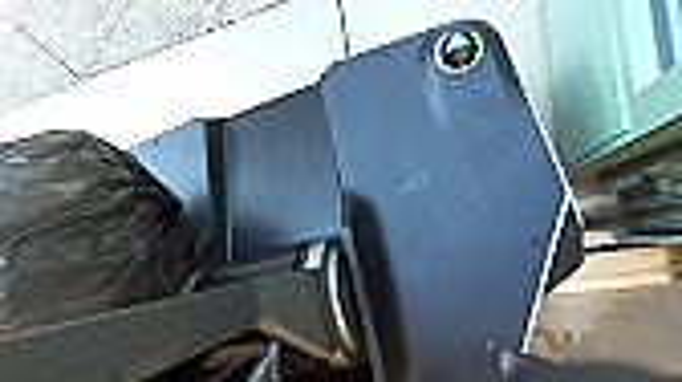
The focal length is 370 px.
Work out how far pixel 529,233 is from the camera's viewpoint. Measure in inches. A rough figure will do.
It's roughly 15in from the lens.

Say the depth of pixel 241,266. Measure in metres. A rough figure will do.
0.38m from the camera.

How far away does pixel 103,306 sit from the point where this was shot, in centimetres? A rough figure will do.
32cm from the camera.

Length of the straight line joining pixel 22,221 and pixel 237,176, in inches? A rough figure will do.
11in or so.

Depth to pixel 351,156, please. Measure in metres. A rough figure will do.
0.46m from the camera.

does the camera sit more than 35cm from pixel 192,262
Yes

